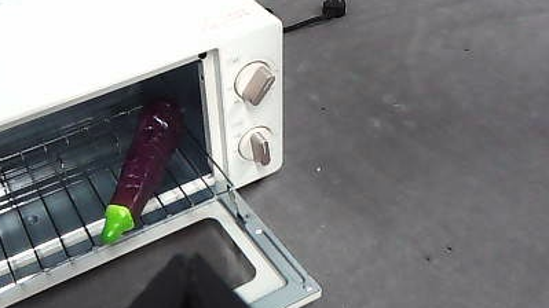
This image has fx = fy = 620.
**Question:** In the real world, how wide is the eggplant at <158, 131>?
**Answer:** 35 mm

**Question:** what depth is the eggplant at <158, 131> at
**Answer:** 571 mm

